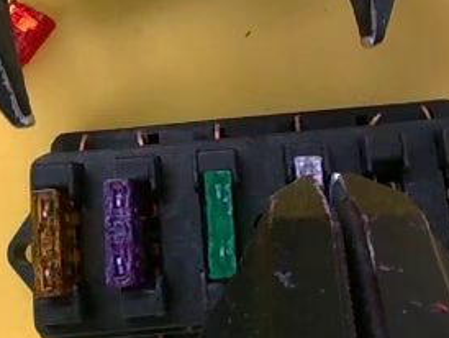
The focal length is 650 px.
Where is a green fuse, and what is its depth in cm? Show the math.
Position in the image: (215, 179)
Endpoints: (216, 170), (223, 279)
Span in pixels = sqrt((223 - 216)^2 + (279 - 170)^2) = 109 px
Physical span: about 1.9 cm
Distance from the camera = focal length * physical span / span in pixels = 650 * 1.9 / 109 = 11.3 cm
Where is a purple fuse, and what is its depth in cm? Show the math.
Position in the image: (125, 225)
Endpoints: (123, 179), (126, 287)
Span in pixels = sqrt((126 - 123)^2 + (287 - 179)^2) = 108 px
Physical span: about 1.9 cm
Distance from the camera = focal length * physical span / span in pixels = 650 * 1.9 / 108 = 11.4 cm
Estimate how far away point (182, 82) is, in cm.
15.9
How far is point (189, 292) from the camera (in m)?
0.121
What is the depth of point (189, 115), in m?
0.156
